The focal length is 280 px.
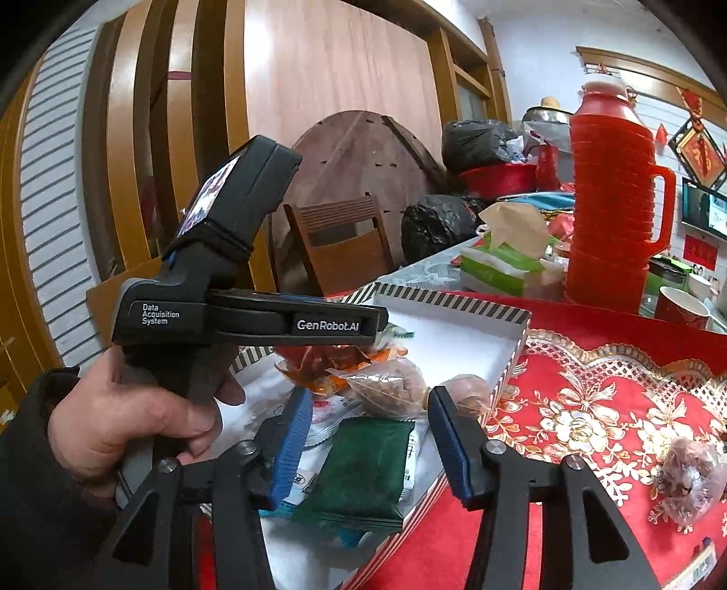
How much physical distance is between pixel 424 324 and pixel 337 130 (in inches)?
39.47

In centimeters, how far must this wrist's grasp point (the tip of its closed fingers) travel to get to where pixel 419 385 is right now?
7.5

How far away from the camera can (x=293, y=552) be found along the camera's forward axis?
11.9cm

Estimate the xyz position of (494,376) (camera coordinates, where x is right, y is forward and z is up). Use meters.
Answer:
(0.123, 0.243, -0.052)

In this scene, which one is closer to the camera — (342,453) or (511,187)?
(342,453)

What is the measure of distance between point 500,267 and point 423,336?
0.523 feet

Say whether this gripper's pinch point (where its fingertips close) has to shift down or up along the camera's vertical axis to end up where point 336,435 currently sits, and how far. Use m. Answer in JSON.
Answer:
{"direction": "down", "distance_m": 0.040}

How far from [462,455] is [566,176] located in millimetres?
2156

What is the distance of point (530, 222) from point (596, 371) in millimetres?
232

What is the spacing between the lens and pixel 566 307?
0.862 ft

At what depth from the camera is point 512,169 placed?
1052 millimetres

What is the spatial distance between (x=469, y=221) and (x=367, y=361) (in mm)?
951

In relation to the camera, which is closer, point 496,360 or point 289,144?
point 496,360

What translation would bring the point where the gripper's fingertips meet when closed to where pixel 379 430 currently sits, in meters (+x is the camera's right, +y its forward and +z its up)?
(0.008, 0.046, -0.035)

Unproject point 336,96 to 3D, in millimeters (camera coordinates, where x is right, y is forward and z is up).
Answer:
(-125, 922, 976)

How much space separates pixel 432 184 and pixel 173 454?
170.3cm

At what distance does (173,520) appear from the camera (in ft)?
0.149

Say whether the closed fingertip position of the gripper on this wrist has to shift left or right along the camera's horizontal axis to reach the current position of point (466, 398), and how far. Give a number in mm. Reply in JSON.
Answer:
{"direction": "right", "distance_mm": 64}

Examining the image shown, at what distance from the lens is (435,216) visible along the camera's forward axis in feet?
2.885

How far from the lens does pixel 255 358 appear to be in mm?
281

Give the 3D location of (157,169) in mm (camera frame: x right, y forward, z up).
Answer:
(-584, 537, 427)

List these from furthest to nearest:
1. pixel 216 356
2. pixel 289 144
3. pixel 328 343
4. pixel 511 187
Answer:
pixel 511 187
pixel 289 144
pixel 328 343
pixel 216 356

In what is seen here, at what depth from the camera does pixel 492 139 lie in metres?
1.022

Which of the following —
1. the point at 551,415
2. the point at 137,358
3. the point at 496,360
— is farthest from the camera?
the point at 496,360

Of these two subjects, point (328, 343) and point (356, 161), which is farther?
point (356, 161)

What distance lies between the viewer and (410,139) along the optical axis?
1.272 meters

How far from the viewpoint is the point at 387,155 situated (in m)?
1.176
